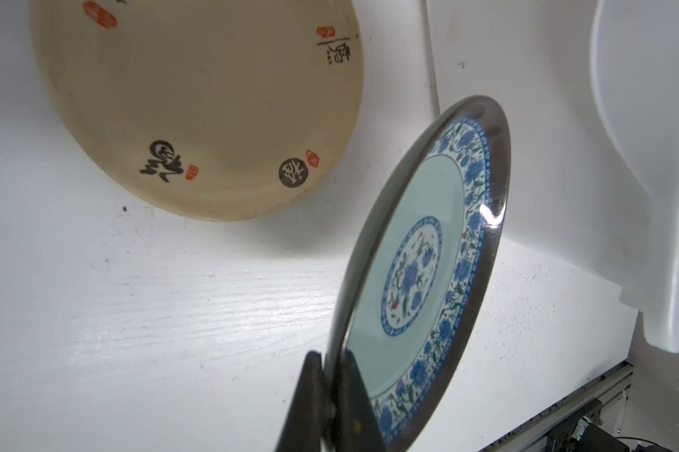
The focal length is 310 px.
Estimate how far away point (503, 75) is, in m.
0.179
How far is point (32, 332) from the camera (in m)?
0.137
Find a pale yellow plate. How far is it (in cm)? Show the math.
Position in the image: (197, 30)
Opposite edges: (42, 71), (362, 71)
Apparent size = 362 − 42 = 320 px
Real size ≈ 14.9 cm
Depth = focal length × real size ÷ apparent size = 310 × 14.9 ÷ 320 = 14.4 cm
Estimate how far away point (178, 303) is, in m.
0.168
